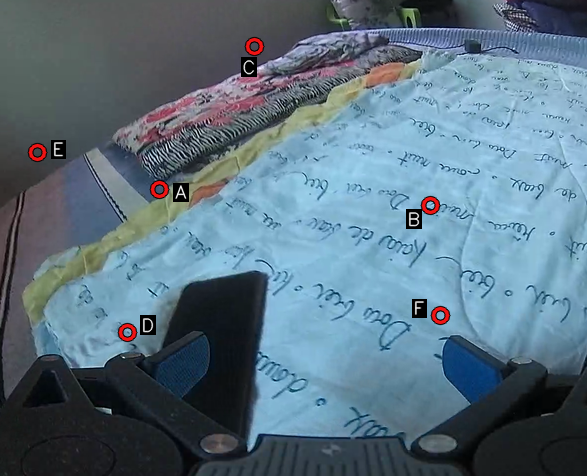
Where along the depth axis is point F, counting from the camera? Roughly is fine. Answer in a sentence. The distance between the lens and point F is 22 centimeters.
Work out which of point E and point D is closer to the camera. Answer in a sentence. Of point E and point D, the lower depth value goes to point D.
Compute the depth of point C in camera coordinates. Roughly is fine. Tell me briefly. Point C is at a depth of 191 centimeters.
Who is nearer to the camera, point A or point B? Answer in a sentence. Point A and point B differ in depth, and the closer of them is point B.
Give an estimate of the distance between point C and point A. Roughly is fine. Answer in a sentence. The segment joining point C and point A has a length of 156 centimeters.
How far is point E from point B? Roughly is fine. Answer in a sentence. The straight-line distance between point E and point B is 190 centimeters.
